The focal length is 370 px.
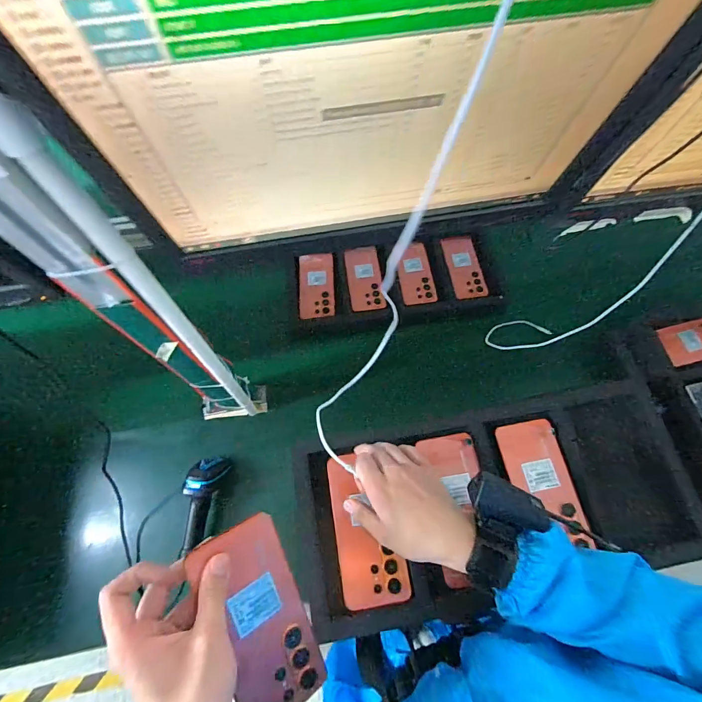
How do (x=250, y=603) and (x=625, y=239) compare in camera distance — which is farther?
(x=625, y=239)

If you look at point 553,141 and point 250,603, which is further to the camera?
point 250,603

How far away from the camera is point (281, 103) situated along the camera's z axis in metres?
0.208

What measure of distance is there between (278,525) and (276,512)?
0.081 feet

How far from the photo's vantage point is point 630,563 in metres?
0.315

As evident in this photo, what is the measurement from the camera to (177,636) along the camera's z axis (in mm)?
274

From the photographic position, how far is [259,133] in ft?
0.740

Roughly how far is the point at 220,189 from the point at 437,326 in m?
0.606

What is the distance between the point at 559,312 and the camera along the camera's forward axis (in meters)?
0.675

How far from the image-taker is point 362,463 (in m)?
0.415

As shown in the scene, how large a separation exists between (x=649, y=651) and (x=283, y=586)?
292 millimetres

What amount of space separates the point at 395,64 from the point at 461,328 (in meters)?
0.629

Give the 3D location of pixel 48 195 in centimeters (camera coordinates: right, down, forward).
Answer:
(-20.5, -10.5, 24.8)

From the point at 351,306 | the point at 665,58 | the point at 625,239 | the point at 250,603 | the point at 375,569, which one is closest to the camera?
the point at 665,58

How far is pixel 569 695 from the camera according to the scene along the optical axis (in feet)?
0.877

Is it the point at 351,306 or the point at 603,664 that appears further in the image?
the point at 351,306

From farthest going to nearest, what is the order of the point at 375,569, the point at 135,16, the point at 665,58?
the point at 375,569 → the point at 665,58 → the point at 135,16

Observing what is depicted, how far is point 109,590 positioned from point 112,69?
332 millimetres

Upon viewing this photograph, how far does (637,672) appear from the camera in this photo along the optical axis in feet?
0.890

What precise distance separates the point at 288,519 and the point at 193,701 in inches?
18.79

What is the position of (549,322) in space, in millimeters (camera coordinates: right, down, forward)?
(378, -55, 699)

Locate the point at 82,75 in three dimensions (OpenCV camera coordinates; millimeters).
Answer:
(-129, -132, 176)

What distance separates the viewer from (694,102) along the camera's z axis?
264 millimetres
